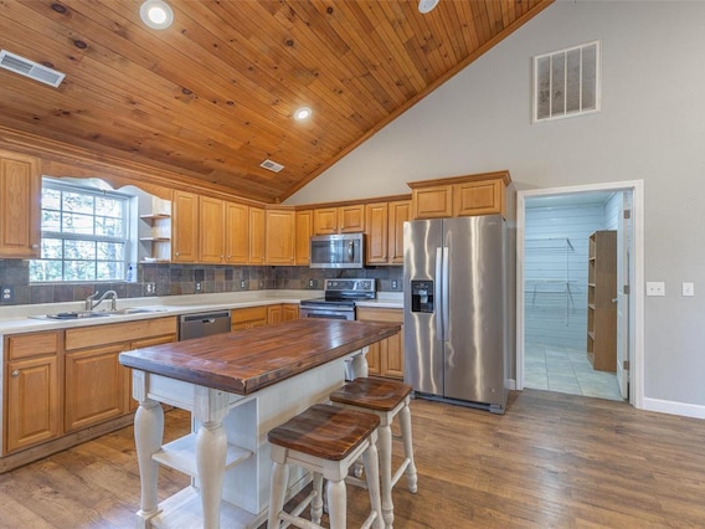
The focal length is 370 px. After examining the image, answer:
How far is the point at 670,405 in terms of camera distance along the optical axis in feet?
11.4

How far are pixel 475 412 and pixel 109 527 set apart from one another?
9.42 ft

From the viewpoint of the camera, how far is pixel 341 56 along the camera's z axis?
11.5ft

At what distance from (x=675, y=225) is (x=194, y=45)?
4.42 metres

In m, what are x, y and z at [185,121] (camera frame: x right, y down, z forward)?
(-1.59, -1.37, 3.44)

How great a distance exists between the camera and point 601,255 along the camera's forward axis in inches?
200

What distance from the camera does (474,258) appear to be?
11.5 feet

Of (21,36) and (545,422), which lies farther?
(545,422)

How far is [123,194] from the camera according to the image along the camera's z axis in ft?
12.3

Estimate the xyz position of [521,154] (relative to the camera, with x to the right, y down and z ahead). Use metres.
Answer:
(1.83, -1.19, 4.04)

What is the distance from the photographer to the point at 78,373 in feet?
8.70

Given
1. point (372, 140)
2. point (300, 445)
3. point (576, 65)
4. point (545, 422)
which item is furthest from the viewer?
point (372, 140)

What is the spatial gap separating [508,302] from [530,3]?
3083 millimetres

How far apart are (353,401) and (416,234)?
221cm

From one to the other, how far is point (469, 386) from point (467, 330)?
1.73 ft

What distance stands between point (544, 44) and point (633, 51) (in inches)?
31.7

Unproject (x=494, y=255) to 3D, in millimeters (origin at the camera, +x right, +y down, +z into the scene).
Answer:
(1305, -86, 3432)

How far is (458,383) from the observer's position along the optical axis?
3571 mm

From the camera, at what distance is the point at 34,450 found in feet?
7.97

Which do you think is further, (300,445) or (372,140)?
(372,140)

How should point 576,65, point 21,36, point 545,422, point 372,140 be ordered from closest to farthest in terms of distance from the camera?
point 21,36
point 545,422
point 576,65
point 372,140

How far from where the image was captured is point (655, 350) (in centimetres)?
353

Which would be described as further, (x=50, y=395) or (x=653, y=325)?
(x=653, y=325)
